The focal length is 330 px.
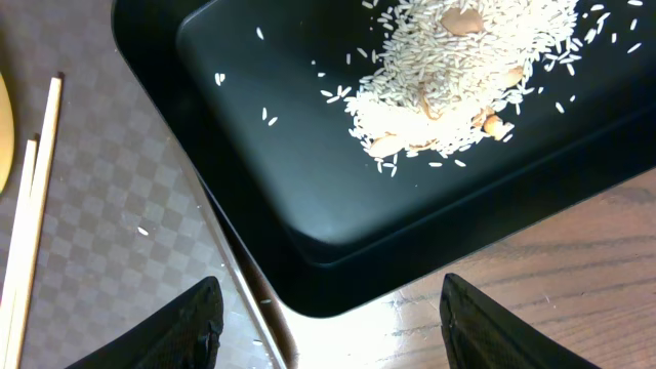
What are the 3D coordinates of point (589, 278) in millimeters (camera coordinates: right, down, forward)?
(165, 59, 205)

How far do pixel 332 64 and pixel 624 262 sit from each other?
214 millimetres

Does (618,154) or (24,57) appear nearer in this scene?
(618,154)

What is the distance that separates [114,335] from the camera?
230mm

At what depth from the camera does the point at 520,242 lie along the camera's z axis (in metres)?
0.202

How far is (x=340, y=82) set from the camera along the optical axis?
18.4 cm

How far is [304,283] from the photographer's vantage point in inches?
7.73

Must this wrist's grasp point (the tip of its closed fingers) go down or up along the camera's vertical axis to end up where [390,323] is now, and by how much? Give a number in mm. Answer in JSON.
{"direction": "down", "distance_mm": 58}

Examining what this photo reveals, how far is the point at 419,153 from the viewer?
191 mm

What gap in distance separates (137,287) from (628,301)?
31.7cm

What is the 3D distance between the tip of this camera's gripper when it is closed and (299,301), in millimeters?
89

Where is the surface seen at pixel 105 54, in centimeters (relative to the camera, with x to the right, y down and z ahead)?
(-12.5, -7.3, 18.7)

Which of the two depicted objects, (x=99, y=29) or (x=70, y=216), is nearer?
(x=99, y=29)

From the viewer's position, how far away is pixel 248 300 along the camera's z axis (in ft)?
0.712

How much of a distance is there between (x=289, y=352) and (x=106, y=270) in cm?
13.5

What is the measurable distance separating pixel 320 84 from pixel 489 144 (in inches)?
3.98

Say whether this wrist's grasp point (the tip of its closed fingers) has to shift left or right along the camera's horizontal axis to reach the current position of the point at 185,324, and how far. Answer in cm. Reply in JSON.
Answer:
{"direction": "left", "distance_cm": 3.2}

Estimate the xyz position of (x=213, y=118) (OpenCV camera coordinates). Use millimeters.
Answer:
(-64, -37, 190)

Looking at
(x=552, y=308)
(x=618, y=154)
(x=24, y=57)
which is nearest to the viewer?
(x=618, y=154)

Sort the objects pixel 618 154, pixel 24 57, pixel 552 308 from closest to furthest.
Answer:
pixel 618 154 → pixel 24 57 → pixel 552 308

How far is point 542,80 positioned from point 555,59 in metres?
0.012

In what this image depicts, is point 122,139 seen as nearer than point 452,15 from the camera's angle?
No

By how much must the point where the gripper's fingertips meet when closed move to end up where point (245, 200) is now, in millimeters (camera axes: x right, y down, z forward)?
(-44, -25, 89)

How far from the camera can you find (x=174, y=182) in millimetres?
203

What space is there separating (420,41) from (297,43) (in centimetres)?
6.5

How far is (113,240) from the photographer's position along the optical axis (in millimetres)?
214

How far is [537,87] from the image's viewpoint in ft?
0.587
